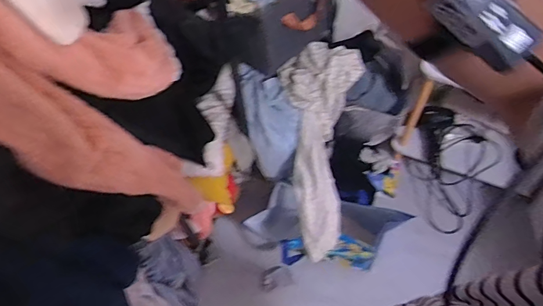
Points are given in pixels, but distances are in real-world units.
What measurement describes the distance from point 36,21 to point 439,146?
4.369 feet

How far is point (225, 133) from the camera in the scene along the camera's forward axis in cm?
129.7

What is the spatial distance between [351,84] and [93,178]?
0.838 meters

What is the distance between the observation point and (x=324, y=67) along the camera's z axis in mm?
1271

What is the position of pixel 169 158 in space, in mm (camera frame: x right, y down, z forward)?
(-207, 11, 826)

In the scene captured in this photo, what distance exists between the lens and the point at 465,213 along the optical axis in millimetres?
1491

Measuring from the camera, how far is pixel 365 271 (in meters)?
1.343

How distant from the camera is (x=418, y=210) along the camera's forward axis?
151.1 cm

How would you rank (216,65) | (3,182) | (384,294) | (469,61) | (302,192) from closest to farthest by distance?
(469,61)
(3,182)
(216,65)
(302,192)
(384,294)

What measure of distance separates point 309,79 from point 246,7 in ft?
1.221

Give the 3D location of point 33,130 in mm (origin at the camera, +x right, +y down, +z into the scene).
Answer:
(-335, -32, 571)

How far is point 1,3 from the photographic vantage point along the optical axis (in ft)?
1.847

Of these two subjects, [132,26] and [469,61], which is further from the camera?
[132,26]

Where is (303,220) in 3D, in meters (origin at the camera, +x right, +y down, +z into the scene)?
(0.095, 0.200, 1.200)

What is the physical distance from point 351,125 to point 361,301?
0.619 m

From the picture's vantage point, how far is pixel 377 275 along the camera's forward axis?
134.0 centimetres

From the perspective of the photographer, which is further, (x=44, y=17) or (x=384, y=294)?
(x=384, y=294)

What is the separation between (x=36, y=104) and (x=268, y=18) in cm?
58.8

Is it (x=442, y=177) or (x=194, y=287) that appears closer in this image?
(x=194, y=287)

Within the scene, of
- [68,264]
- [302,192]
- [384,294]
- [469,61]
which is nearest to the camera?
[469,61]

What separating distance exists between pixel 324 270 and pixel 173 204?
2.340ft

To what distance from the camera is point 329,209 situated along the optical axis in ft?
3.883

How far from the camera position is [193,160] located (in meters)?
1.009
